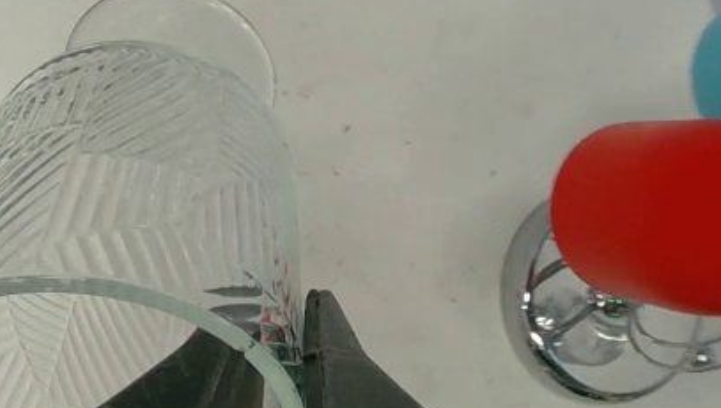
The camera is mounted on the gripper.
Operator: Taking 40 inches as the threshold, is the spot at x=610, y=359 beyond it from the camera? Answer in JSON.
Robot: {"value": false}
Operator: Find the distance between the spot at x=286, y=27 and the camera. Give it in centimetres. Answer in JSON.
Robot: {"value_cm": 49.6}
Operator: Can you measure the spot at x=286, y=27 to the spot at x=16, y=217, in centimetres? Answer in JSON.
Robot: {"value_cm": 41.0}
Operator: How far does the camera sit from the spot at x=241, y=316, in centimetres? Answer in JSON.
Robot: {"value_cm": 10.5}
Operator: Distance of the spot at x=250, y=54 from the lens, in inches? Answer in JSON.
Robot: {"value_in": 7.5}
